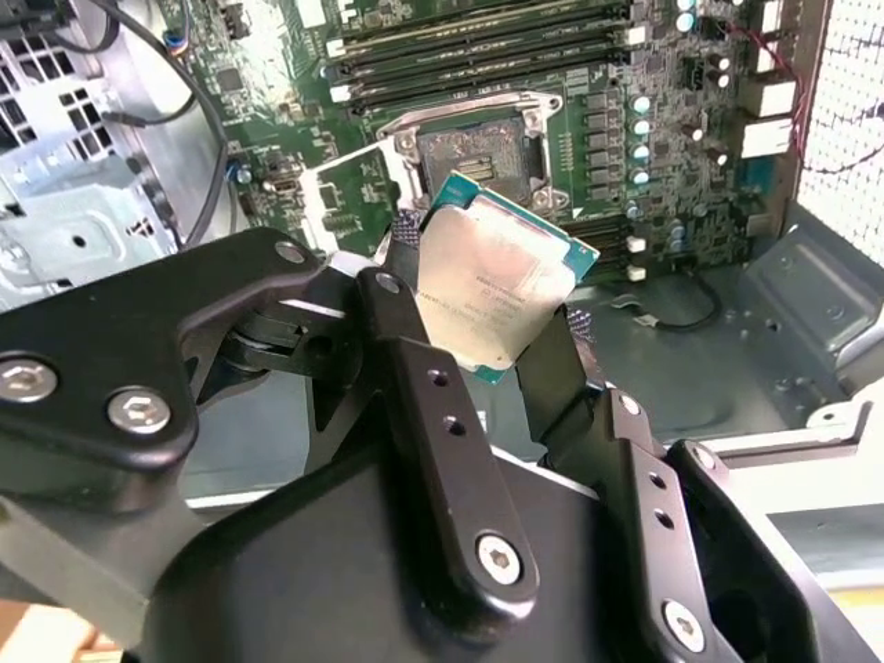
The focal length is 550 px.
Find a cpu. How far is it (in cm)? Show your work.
Position in the image: (497, 283)
Endpoints: (420, 244), (549, 319)
Apparent span = sqrt((549 - 420)^2 + (319 - 244)^2) = 149 px
Actual span ≈ 4.1 cm
Distance = focal length * actual span / apparent span = 550 * 4.1 / 149 = 15.1 cm
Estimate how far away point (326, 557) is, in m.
0.06
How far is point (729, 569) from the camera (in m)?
0.09
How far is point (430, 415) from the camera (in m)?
0.08
